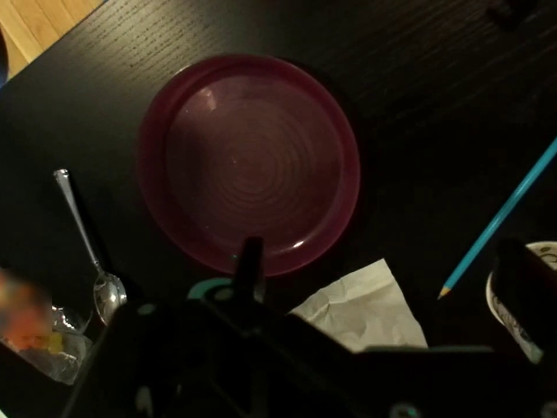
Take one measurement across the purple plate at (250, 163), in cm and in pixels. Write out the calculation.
Physical size ≈ 18.7 cm
Edges: (137, 158), (360, 171)
Size in pixels = sqrt((360 - 137)^2 + (171 - 158)^2) = 223 px
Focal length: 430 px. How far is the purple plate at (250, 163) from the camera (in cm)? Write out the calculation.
Distance = focal length * physical size / size in pixels = 430 * 18.7 / 223 = 36.1 cm
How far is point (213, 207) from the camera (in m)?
0.379
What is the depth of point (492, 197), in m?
0.339
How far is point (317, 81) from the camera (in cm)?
31.2
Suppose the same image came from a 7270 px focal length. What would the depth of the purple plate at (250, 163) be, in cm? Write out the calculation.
Distance = focal length * physical size / size in pixels = 7270 * 18.7 / 223 = 609.6 cm
